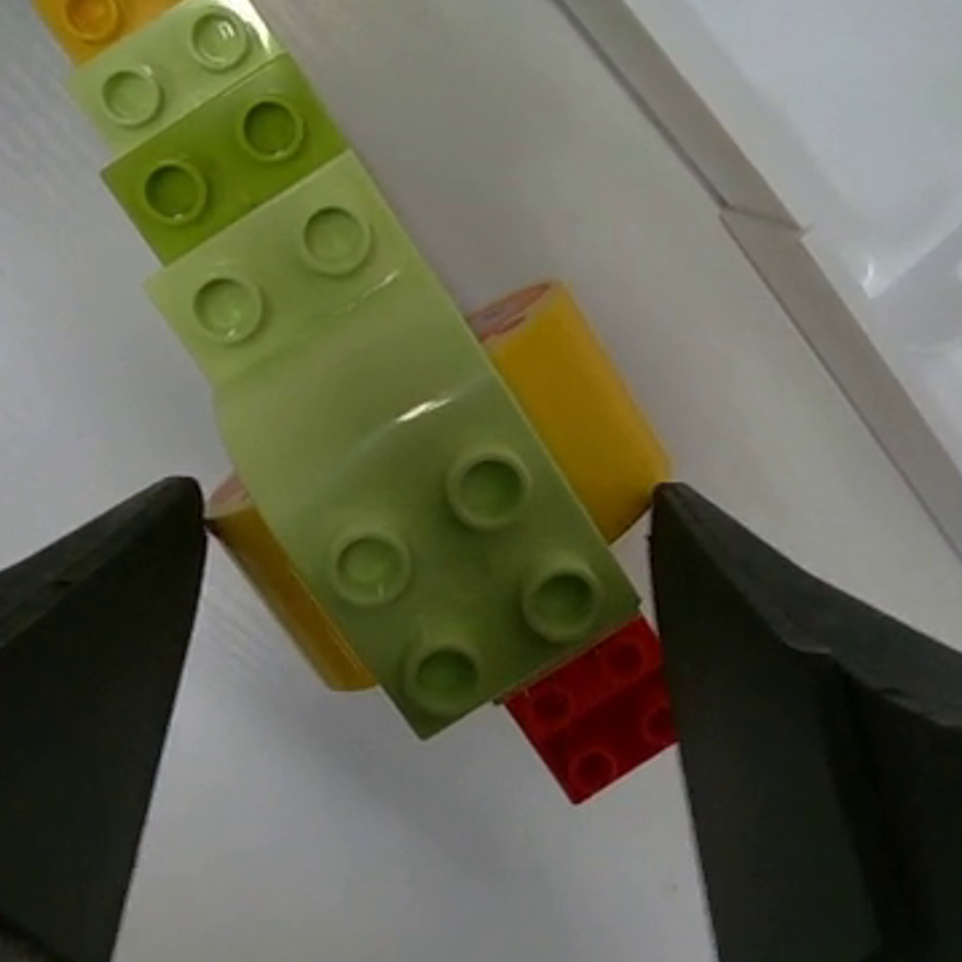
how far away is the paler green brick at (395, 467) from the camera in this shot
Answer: 0.122 meters.
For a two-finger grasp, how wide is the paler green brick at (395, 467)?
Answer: 0.032 meters.
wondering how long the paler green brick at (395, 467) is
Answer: 0.066 meters.
